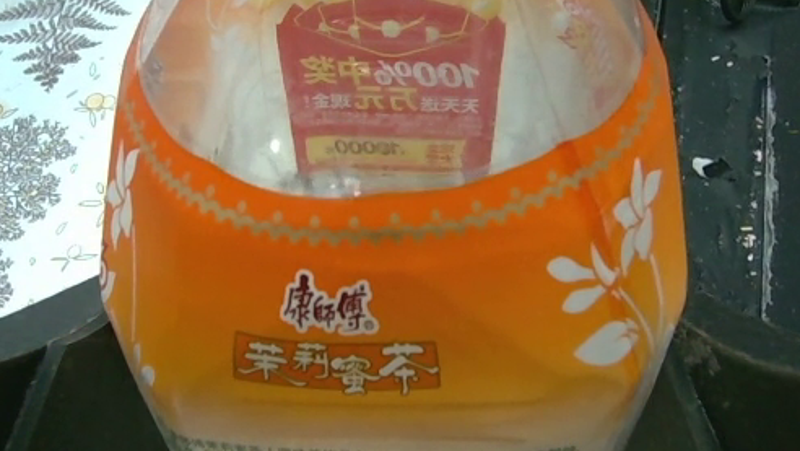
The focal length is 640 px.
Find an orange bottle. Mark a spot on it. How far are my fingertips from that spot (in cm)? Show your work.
Where the fingertips would meet: at (394, 231), depth ≈ 14.9 cm
Orange bottle: at (392, 261), depth ≈ 6.0 cm
Forward = object depth − fingertip depth = 6.0 − 14.9 = -8.9 cm
Right of the fingertips ≈ 0.1 cm
Down from the fingertips ≈ -0.8 cm
Distance = √(forward² + right² + down²) = √((-8.9)² + 0.1² + (-0.8)²) = 8.9 cm
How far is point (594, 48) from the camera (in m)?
0.070
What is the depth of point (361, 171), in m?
0.062
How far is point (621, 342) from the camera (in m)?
0.069
